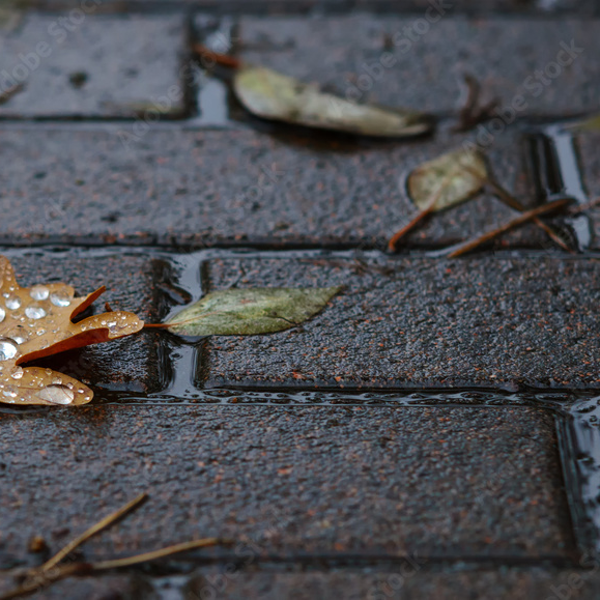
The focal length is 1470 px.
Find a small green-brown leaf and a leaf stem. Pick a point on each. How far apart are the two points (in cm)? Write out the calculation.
Small green-brown leaf: pixel (318, 106), depth ≈ 48.5 cm
Leaf stem: pixel (509, 226), depth ≈ 44.0 cm
Difference in the image plane ≈ 6.5 cm
Depth difference = 48.5 − 44.0 = 4.5 cm
Straight-line distance = √(difference in the image plane² + depth difference²) = √(6.5² + 4.5²) = 7.9 cm
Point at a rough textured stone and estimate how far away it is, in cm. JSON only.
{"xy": [195, 482], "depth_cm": 36.6}
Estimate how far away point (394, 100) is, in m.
0.496
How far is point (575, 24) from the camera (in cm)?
53.1
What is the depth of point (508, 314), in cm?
41.1
